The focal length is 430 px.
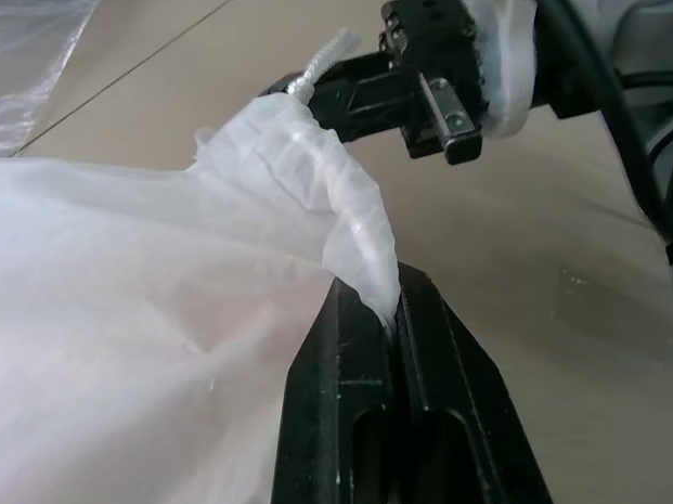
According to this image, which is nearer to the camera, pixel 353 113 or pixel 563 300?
pixel 353 113

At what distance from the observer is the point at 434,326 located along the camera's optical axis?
0.220ft

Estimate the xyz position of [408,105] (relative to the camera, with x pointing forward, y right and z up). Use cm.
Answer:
(15.6, 2.6, 5.4)

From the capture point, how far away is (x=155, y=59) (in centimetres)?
25.3

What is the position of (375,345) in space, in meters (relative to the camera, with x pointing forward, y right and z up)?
(0.065, 0.006, -0.014)

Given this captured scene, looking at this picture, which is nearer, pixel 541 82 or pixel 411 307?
pixel 411 307

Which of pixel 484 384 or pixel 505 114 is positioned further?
pixel 505 114

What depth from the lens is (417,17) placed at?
0.487 ft

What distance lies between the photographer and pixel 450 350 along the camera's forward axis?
0.211 feet

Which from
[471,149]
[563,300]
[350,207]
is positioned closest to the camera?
[350,207]

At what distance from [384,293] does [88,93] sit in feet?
0.73

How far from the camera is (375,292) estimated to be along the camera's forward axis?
73 mm

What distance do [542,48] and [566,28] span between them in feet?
0.04

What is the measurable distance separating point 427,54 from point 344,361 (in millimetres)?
122

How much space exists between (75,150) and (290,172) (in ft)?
0.37

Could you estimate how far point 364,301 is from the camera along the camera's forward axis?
73 mm

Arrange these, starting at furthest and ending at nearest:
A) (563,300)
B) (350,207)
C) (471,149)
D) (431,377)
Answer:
1. (563,300)
2. (471,149)
3. (350,207)
4. (431,377)

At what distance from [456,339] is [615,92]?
0.422ft

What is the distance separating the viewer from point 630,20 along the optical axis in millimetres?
147

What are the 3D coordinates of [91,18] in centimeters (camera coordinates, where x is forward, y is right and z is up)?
(25.8, -15.0, 14.3)

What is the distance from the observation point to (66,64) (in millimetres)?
230

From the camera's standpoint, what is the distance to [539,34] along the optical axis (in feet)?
0.49

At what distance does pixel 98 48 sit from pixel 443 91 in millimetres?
213
